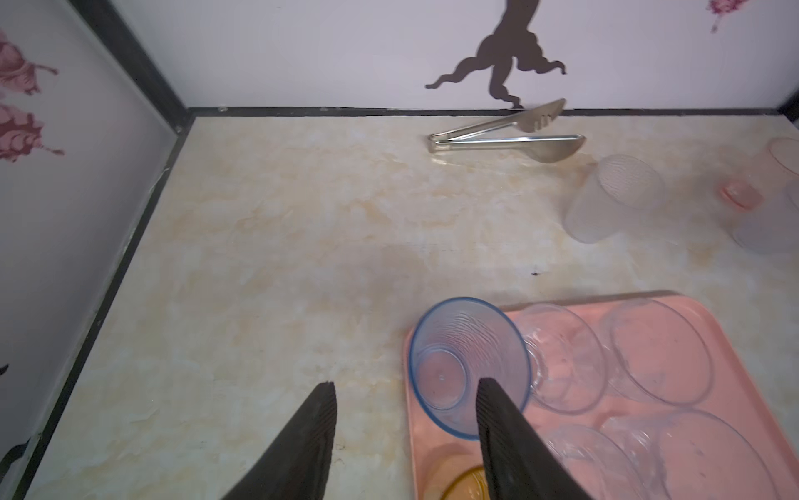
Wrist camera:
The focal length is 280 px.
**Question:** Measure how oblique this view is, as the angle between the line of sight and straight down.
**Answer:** 27°.

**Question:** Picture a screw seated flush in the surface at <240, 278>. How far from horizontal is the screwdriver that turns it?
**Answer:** 90°.

